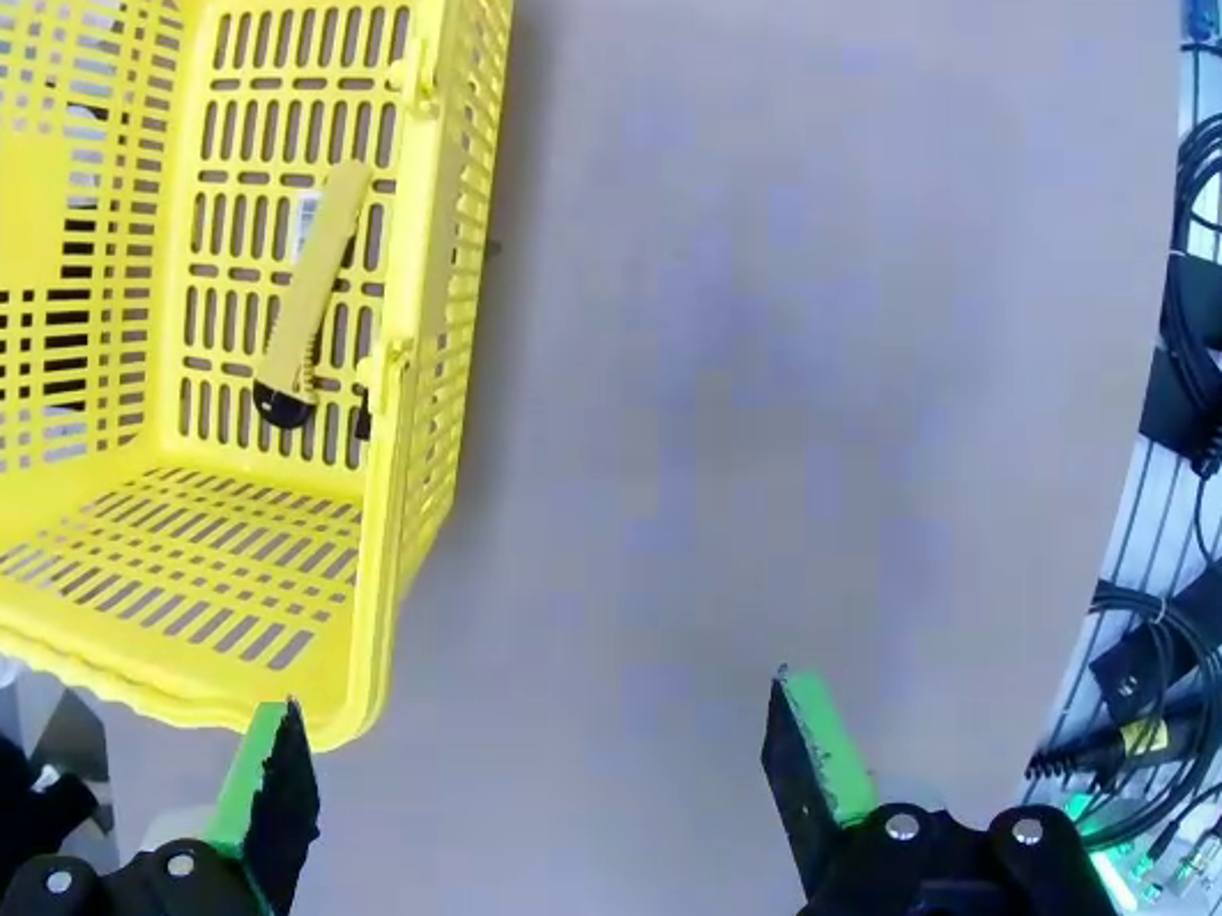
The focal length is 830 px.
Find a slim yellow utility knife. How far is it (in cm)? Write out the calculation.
Location: (307, 302)
Edge pixels: (275, 424), (341, 163)
Apparent size = √((341 − 275)² + (424 − 163)²) = 269 px
Real size ≈ 14.4 cm
Distance from the camera = focal length × real size / apparent size = 830 × 14.4 / 269 = 44.4 cm
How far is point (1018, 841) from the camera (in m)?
0.091
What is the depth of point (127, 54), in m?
0.372
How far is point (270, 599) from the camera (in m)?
0.339
